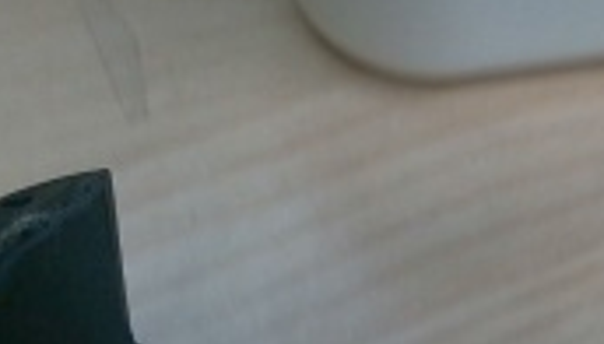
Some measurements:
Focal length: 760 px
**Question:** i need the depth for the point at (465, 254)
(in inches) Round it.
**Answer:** 6 in

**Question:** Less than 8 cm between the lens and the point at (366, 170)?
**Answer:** no

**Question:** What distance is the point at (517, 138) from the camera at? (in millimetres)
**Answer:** 163 mm

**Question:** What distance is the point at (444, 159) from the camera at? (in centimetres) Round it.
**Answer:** 16 cm

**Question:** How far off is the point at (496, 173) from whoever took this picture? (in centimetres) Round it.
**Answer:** 16 cm

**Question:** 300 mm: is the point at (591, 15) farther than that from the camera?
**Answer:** no

